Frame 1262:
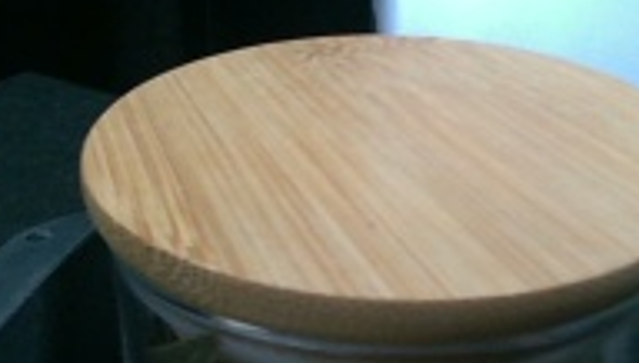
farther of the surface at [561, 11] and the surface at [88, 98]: The surface at [561, 11].
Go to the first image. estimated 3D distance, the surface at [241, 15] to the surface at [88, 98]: 124 centimetres.
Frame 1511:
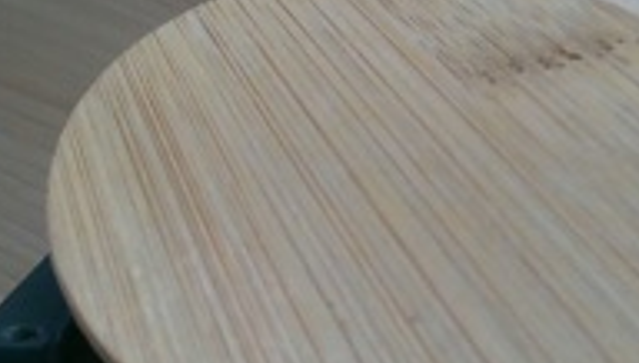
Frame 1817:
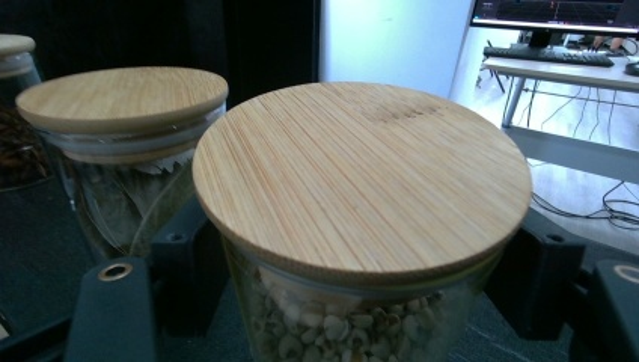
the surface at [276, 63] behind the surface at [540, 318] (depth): 144 centimetres.
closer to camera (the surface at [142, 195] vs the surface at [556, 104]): The surface at [142, 195].
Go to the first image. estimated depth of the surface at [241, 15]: 153 centimetres.
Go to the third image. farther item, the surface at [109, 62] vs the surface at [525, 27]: The surface at [525, 27].
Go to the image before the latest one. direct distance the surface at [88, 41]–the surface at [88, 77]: 3 centimetres.
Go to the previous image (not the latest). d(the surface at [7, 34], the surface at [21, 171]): 11 centimetres.
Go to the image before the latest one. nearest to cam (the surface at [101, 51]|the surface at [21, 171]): The surface at [21, 171].
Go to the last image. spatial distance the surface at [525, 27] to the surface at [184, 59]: 147 centimetres.
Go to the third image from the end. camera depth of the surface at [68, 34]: 142 centimetres.
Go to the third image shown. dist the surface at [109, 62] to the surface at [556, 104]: 219 centimetres.
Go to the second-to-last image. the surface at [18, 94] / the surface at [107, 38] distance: 5 centimetres.
